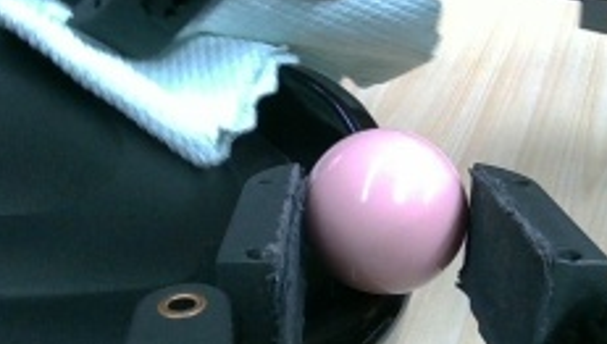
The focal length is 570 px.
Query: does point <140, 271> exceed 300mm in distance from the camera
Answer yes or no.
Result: no
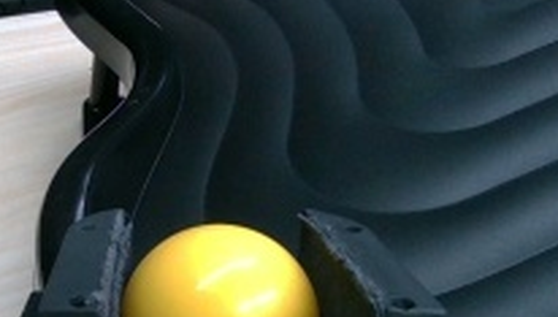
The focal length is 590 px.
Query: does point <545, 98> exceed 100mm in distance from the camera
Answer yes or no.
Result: yes
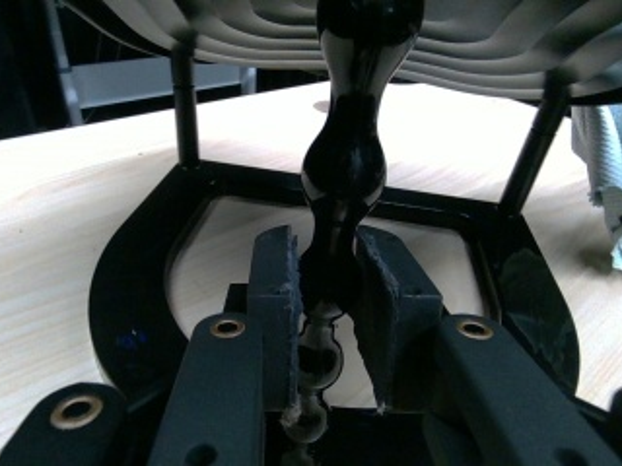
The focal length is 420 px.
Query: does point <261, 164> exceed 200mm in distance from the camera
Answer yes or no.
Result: yes
